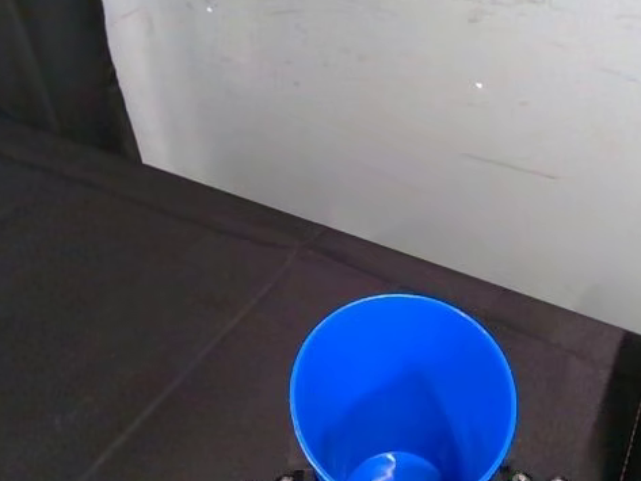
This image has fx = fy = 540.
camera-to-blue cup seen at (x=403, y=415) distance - 18cm
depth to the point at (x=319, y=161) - 81cm
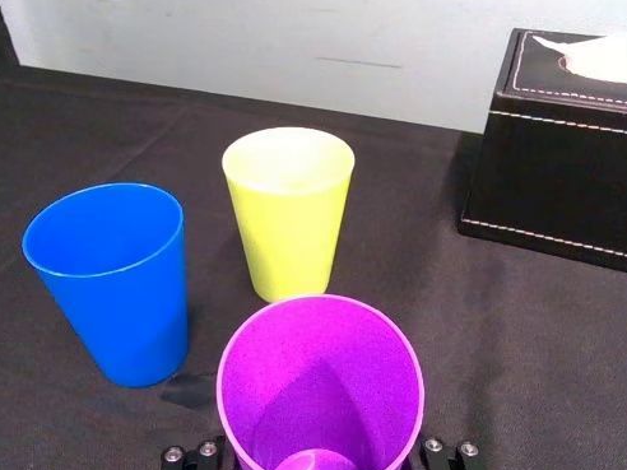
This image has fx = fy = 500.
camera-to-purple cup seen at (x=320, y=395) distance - 18cm
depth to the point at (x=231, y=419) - 15cm
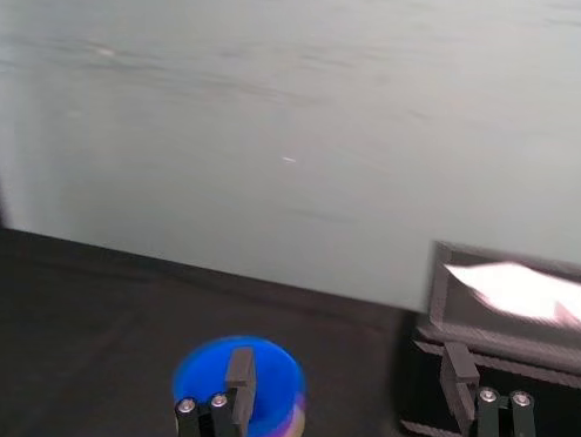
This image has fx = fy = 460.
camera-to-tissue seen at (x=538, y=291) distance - 32cm
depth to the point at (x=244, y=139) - 74cm
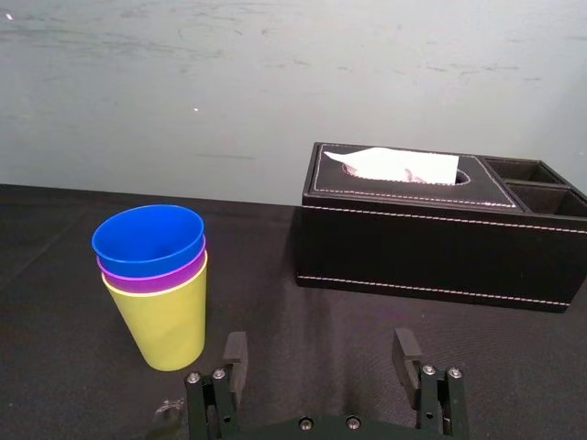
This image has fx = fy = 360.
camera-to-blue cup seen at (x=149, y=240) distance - 25cm
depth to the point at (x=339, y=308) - 31cm
